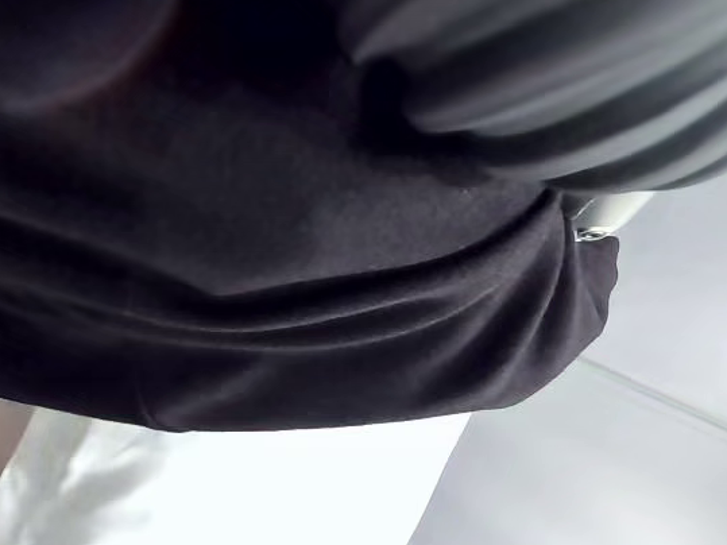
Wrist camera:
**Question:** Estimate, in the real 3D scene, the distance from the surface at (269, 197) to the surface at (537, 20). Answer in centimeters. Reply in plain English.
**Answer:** ~4.9 centimetres

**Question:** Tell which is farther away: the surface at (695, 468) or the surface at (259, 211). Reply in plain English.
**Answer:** The surface at (695, 468), by depth.

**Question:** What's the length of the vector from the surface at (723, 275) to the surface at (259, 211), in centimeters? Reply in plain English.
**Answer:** Best guess: 121.5 centimetres.

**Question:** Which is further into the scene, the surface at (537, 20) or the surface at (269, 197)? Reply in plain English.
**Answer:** Probably the surface at (269, 197).

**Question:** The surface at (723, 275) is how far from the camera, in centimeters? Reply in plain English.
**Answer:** The depth is 92.3 centimetres.

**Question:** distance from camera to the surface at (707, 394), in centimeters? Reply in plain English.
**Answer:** That's 94.9 centimetres.

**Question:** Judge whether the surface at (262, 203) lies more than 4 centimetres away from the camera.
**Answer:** yes

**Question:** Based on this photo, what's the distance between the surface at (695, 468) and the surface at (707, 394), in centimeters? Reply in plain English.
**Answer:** I get 19.1 centimetres.

